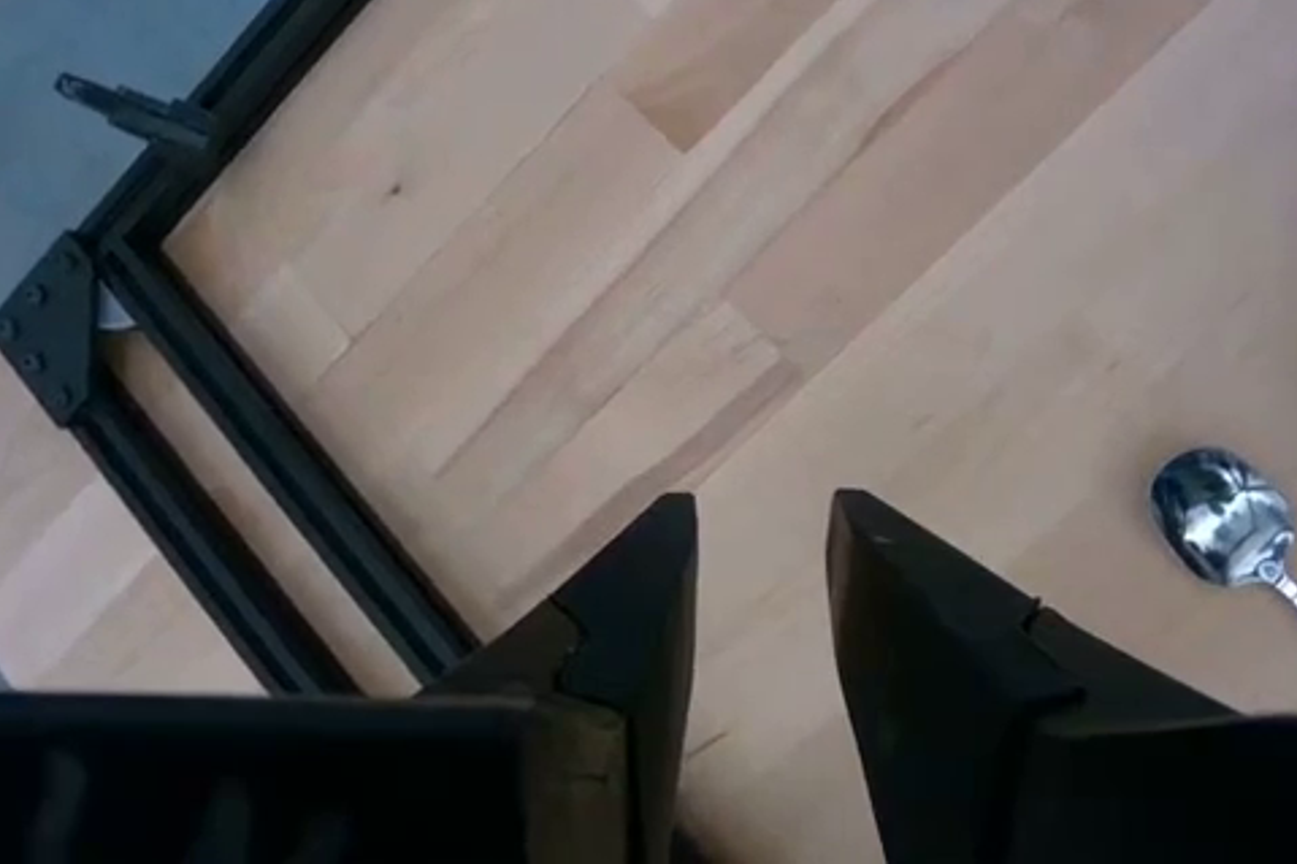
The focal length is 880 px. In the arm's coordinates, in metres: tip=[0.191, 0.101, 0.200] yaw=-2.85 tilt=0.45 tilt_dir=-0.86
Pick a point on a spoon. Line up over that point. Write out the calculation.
Spoon: pixel (1222, 513)
Spot straight below the gripper: (820, 473)
Offset right in the image ≈ 0.129 m
Offset up in the image ≈ -0.012 m
Image right, in the arm's axes = (cos(yaw), sin(yaw)) = (cos(-2.85), sin(-2.85)) = (-0.958, -0.287)
Image up, in the arm's axes = (-sin(yaw), cos(yaw)) = (0.287, -0.958)
Move = offset right * image right + offset up * image up = 0.129 * (-0.958, -0.287) + (-0.012) * (0.287, -0.958) = (-0.127, -0.026) m
New position = tip + move = (0.191, 0.101) + (-0.127, -0.026) = (0.064, 0.075) m
Distance to move = sqrt((-0.127)^2 + (-0.026)^2) = 0.130 m
Lined up to begin with (within 0.02 m)? 0.130 >= 0.02, so no
